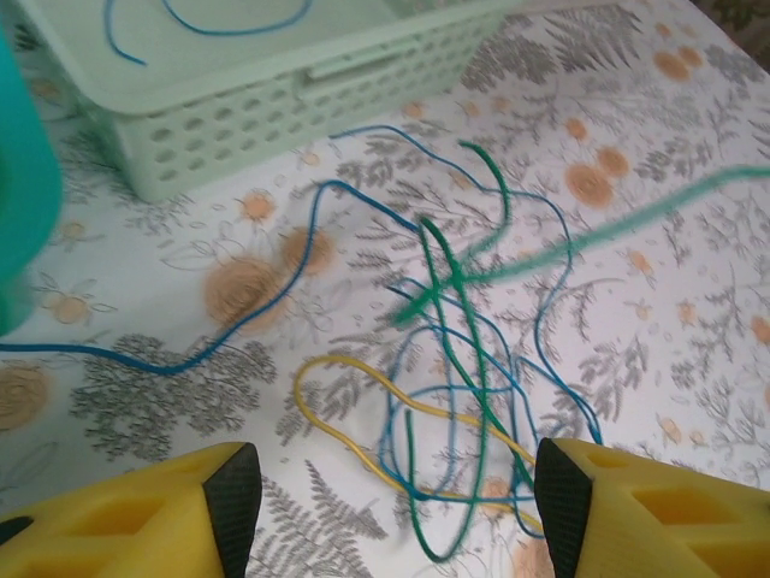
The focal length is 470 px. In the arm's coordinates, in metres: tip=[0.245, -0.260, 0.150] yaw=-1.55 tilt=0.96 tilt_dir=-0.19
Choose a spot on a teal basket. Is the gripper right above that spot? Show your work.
Teal basket: at (30, 181)
Spot straight below the gripper: (311, 501)
Gap right in the image ≈ -0.096 m
Gap up in the image ≈ 0.073 m
Image right, in the arm's axes = (cos(yaw), sin(yaw)) = (cos(-1.55), sin(-1.55)) = (0.021, -1.000)
Image up, in the arm's axes = (-sin(yaw), cos(yaw)) = (1.000, 0.021)
Move = gap right × image right + gap up × image up = -0.096 × (0.021, -1.000) + 0.073 × (1.000, 0.021) = (0.071, 0.098) m
Target = tip + move = (0.245, -0.260) + (0.071, 0.098) = (0.316, -0.162) m
Distance to move = √(0.071² + 0.098²) = 0.121 m
Lined up (within 0.02 m)? 0.121 ≥ 0.02, so no
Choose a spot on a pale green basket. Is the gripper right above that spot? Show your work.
Pale green basket: at (373, 48)
Spot straight below the gripper: (311, 501)
Gap right in the image ≈ 0.006 m
Gap up in the image ≈ 0.200 m
Image right, in the arm's axes = (cos(yaw), sin(yaw)) = (cos(-1.55), sin(-1.55)) = (0.021, -1.000)
Image up, in the arm's axes = (-sin(yaw), cos(yaw)) = (1.000, 0.021)
Move = gap right × image right + gap up × image up = 0.006 × (0.021, -1.000) + 0.200 × (1.000, 0.021) = (0.200, -0.002) m
Target = tip + move = (0.245, -0.260) + (0.200, -0.002) = (0.445, -0.262) m
Distance to move = √(0.200² + (-0.002)²) = 0.200 m
Lined up (within 0.02 m)? 0.200 ≥ 0.02, so no
